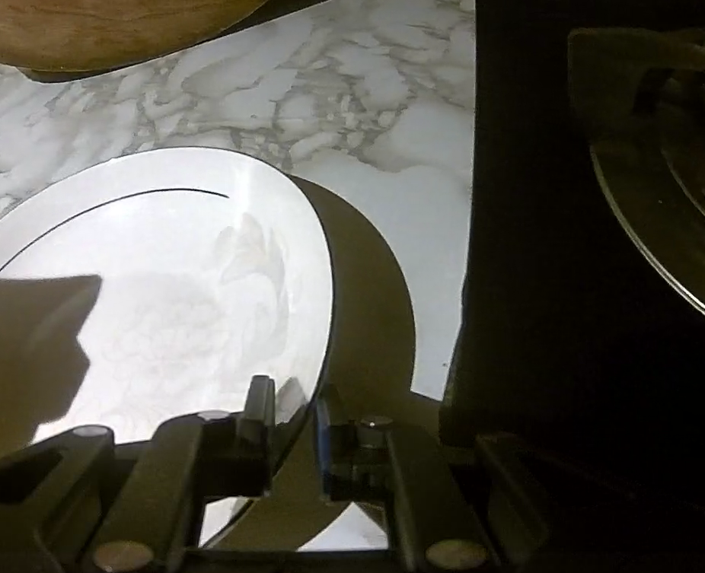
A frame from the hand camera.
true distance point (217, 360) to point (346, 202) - 0.097 m
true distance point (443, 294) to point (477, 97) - 0.113 m
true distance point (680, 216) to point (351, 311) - 0.135 m
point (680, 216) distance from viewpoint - 0.192 m
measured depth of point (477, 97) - 0.266 m
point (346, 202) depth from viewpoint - 0.249 m
